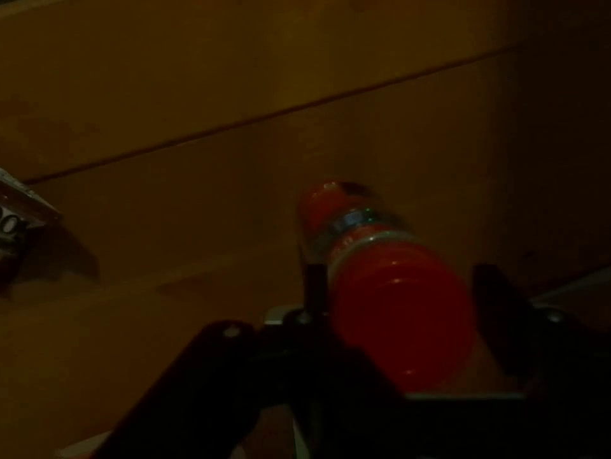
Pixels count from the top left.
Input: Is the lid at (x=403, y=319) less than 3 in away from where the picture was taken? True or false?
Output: false
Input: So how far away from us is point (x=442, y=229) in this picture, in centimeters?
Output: Measured from the camera, point (x=442, y=229) is 29.8 cm away.
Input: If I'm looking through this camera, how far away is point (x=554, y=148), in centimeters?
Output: Point (x=554, y=148) lies at roughly 28.7 cm from the camera.
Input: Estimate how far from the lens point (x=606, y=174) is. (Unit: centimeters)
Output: Point (x=606, y=174) has a depth from the camera of 29.6 cm.
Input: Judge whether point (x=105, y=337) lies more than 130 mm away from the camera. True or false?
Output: true
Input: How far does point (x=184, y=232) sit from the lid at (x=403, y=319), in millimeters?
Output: distance from the lid at (x=403, y=319) to point (x=184, y=232) is roughly 171 mm
